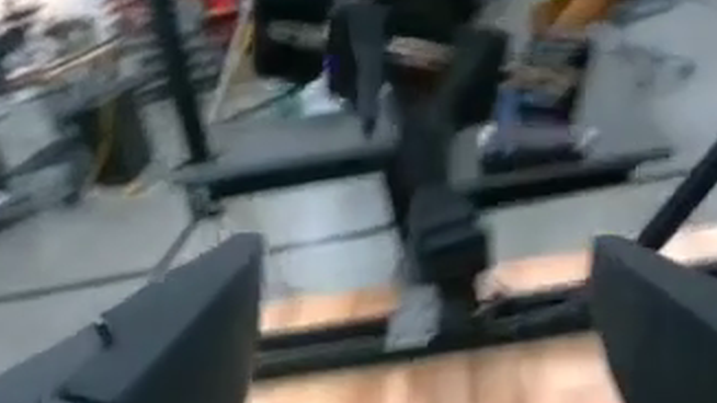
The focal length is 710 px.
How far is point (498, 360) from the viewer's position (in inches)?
33.99

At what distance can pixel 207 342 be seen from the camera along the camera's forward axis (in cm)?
8.1

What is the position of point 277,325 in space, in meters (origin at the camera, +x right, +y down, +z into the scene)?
(-0.111, 0.168, 0.994)

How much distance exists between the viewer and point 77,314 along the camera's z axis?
3.40 meters

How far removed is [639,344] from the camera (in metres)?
0.09

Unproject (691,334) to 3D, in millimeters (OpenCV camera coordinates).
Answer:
(37, 15, 80)

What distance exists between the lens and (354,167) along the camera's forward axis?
119.2cm

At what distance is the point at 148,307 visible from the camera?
79 mm

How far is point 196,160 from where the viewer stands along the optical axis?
3.952 feet

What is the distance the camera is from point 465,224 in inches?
31.29

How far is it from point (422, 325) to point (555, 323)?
162 mm

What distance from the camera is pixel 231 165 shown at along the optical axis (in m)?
1.23

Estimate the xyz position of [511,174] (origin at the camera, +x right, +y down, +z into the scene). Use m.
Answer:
(0.236, -0.043, 1.090)
